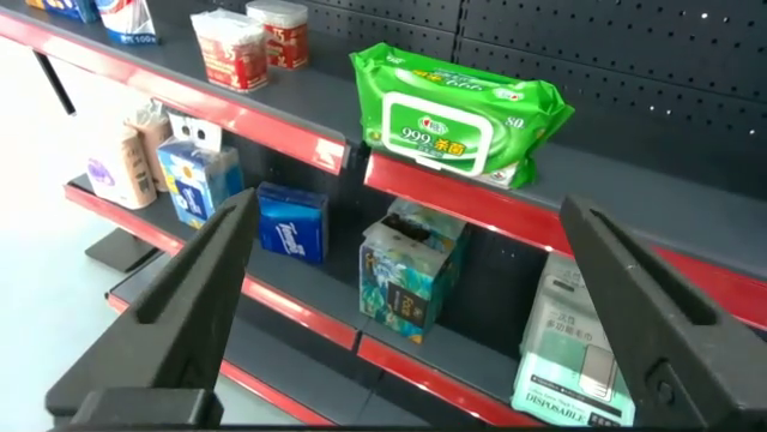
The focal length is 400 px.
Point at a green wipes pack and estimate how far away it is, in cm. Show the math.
Position in the image: (461, 114)
Edges: (359, 95), (547, 139)
Apparent size = √((547 - 359)² + (139 - 95)²) = 193 px
Real size ≈ 19.3 cm
Depth = focal length · real size / apparent size = 400 · 19.3 / 193 = 40.0 cm
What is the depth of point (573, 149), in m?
0.489
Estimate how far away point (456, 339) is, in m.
0.730
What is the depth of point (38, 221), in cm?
202.5
